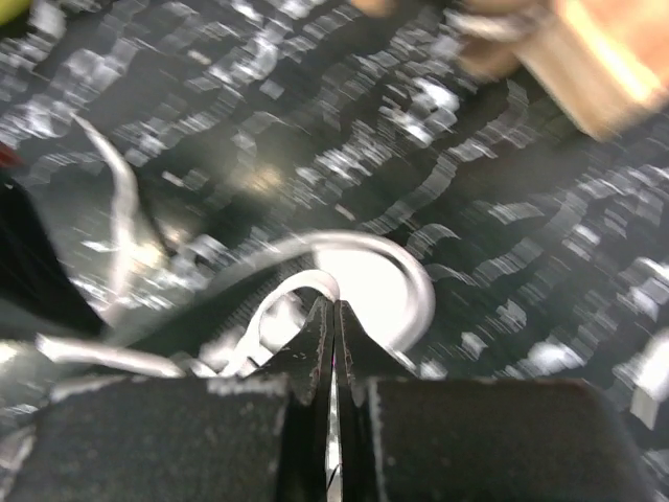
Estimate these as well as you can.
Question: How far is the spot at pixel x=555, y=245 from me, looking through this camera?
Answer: 27.3 cm

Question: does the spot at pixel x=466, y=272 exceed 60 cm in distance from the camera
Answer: No

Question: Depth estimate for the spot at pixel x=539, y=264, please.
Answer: 27.3 cm

